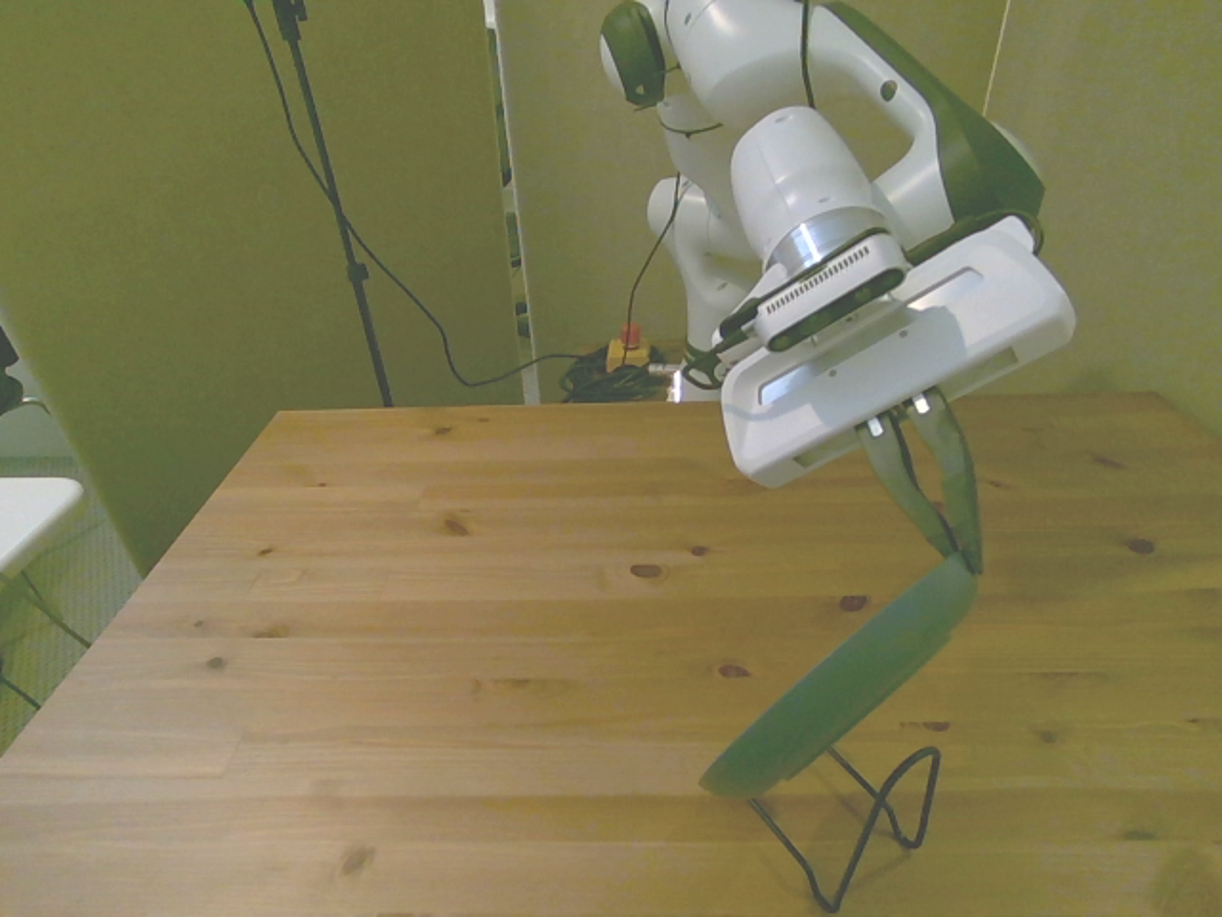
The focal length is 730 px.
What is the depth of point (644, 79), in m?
0.77
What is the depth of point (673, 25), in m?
0.63
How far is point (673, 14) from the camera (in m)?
0.64
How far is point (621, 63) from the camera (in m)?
0.76
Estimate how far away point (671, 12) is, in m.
0.64
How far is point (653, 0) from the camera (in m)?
0.67
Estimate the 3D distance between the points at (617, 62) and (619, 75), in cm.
1.5
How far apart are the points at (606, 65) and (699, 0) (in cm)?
18.5
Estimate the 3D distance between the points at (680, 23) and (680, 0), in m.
0.02
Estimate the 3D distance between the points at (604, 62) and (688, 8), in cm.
17.9
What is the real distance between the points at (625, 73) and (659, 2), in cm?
11.5
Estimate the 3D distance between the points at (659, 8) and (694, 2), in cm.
4.3
